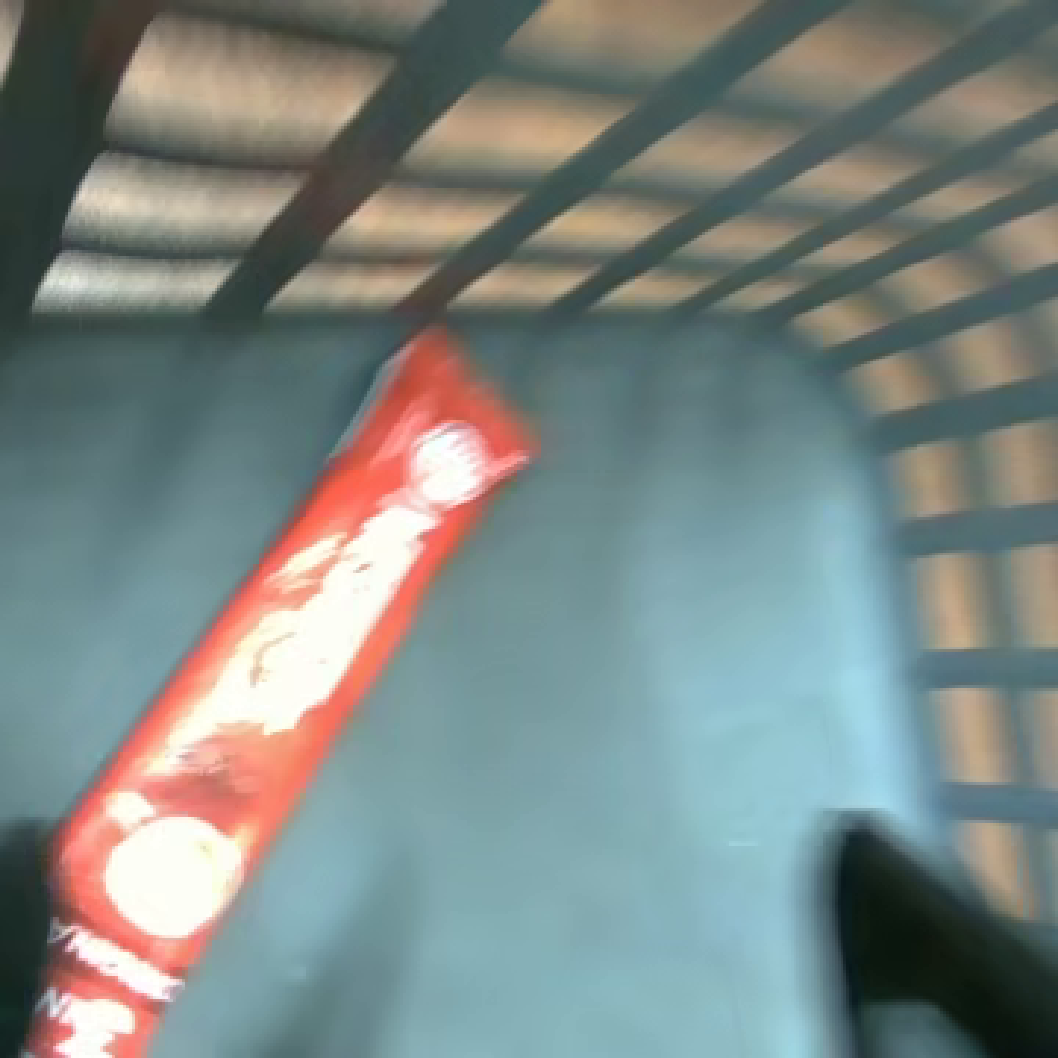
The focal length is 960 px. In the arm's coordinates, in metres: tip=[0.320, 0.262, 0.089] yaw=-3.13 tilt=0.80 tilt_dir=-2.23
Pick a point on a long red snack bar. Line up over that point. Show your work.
Long red snack bar: pixel (286, 662)
Where the gripper would land: (189, 784)
Gap right in the picture ≈ 0.017 m
Gap up in the picture ≈ 0.021 m
Picture right, in the arm's axes = (cos(yaw), sin(yaw)) = (cos(-3.13), sin(-3.13)) = (-1.000, -0.012)
Picture up, in the arm's axes = (-sin(yaw), cos(yaw)) = (0.012, -1.000)
Move = gap right · picture right + gap up · picture up = 0.017 · (-1.000, -0.012) + 0.021 · (0.012, -1.000) = (-0.017, -0.021) m
Target = tip + move = (0.320, 0.262) + (-0.017, -0.021) = (0.303, 0.241) m
Distance to move = √((-0.017)² + (-0.021)²) = 0.027 m
Lined up already (within 0.02 m)? 0.027 ≥ 0.02, so no
